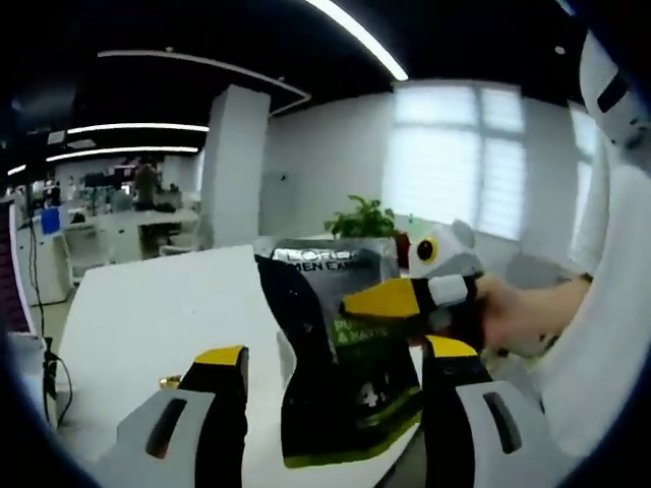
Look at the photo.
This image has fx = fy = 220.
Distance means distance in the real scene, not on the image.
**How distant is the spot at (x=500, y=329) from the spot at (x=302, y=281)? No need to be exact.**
Around 0.2m.

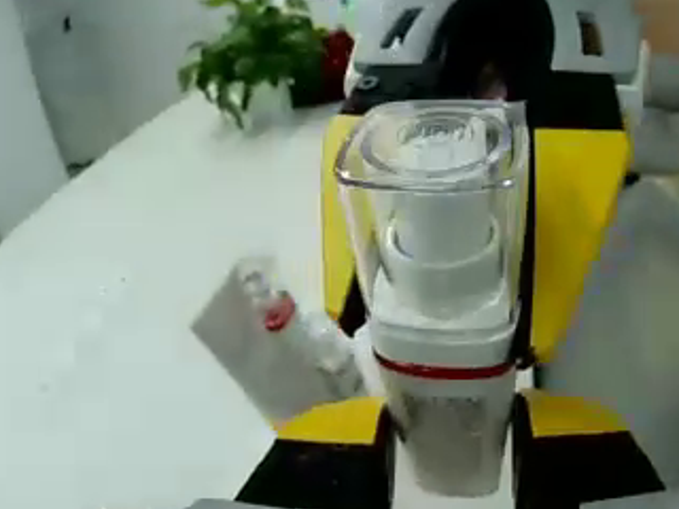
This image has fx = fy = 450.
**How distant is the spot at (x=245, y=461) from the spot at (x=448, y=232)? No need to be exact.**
Around 0.4m.

